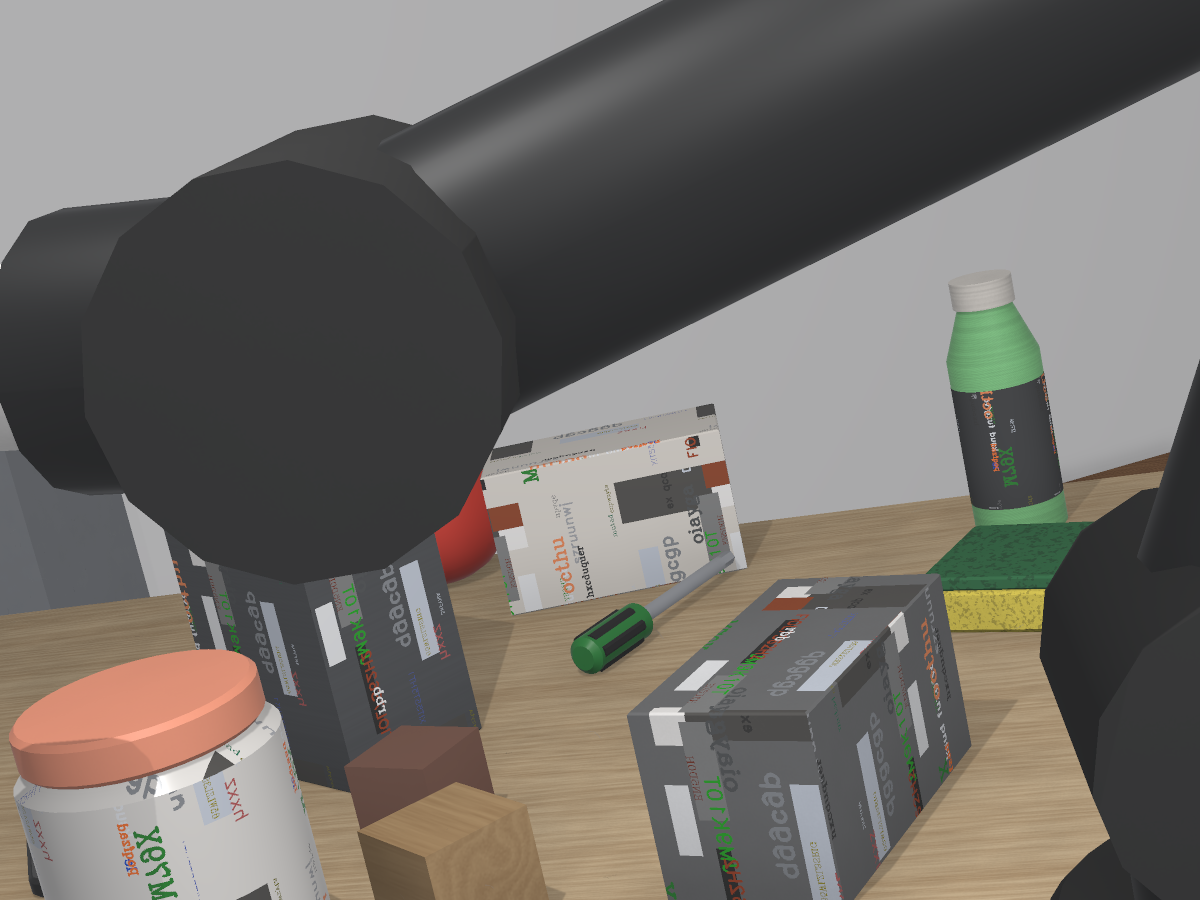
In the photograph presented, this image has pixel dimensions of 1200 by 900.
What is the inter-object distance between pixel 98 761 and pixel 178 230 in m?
0.256

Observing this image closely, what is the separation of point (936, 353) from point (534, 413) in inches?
30.29

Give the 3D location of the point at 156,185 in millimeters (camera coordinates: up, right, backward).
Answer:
(441, -739, -3447)

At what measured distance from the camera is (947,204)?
3.799 m

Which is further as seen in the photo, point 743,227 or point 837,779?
point 837,779

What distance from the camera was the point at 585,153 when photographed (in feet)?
1.463

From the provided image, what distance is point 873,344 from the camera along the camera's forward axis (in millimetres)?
3812

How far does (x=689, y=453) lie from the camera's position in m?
1.029

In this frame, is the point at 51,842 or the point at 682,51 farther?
the point at 51,842

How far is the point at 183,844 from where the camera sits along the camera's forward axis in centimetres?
63.5

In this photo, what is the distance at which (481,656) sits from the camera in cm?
99.9

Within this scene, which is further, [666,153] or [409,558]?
[409,558]

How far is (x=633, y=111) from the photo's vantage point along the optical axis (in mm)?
447

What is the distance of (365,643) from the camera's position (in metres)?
0.858

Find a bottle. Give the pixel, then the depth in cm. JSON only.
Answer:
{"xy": [1002, 406], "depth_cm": 98.2}

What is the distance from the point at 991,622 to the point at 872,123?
0.467 m

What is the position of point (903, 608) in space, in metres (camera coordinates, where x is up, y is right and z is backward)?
(-0.056, 0.107, -0.728)

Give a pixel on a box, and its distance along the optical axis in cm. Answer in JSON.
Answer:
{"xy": [802, 739], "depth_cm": 65.7}

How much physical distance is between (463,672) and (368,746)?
0.188ft
